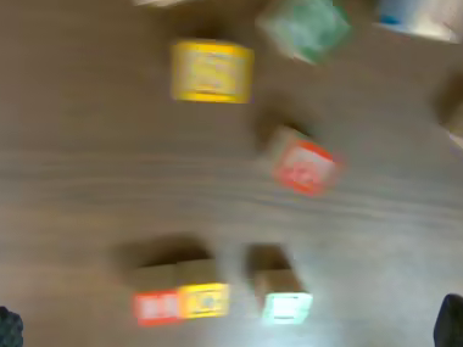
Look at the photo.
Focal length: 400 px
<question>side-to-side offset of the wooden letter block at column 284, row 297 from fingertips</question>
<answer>Roughly 52 millimeters to the right.</answer>
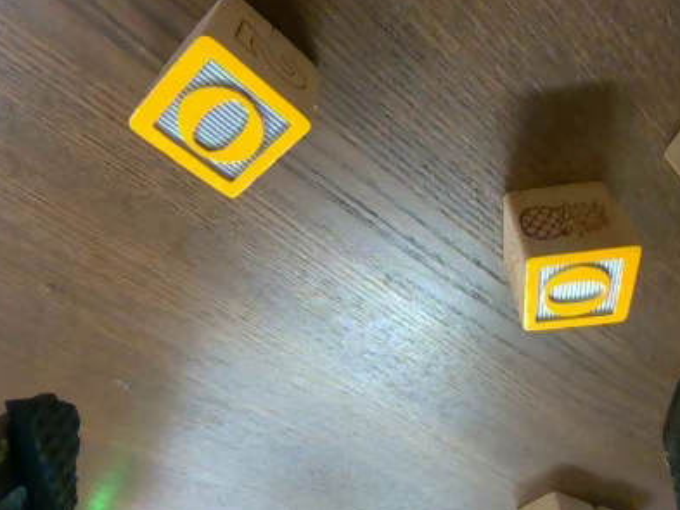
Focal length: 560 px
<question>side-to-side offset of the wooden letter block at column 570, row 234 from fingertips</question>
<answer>Roughly 59 millimeters to the right.</answer>
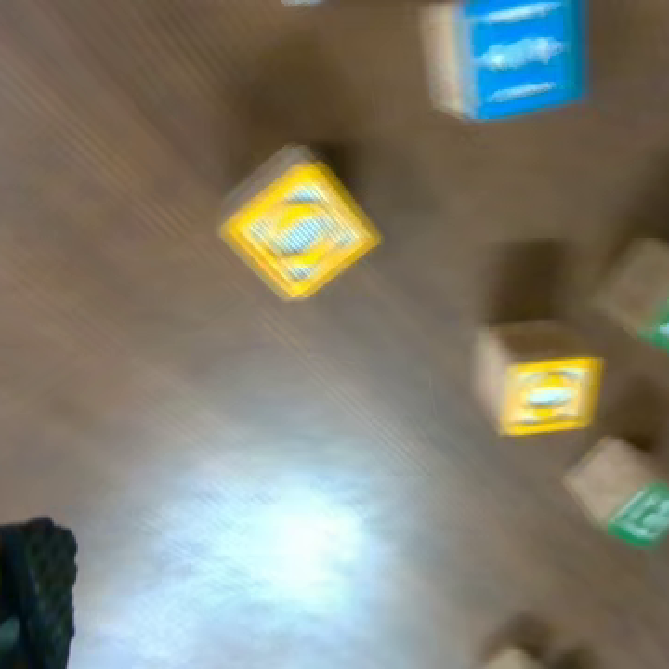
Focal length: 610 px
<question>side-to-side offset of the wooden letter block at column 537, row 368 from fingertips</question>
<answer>Roughly 58 millimeters to the right.</answer>
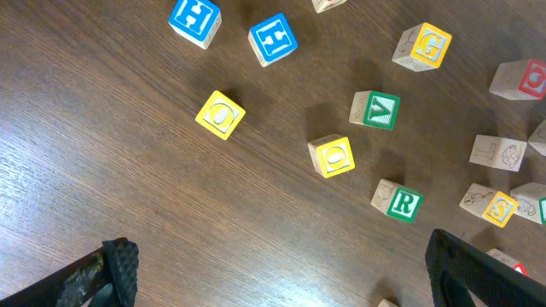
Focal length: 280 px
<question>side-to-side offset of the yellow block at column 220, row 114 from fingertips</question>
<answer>Roughly 42 millimeters to the left.</answer>
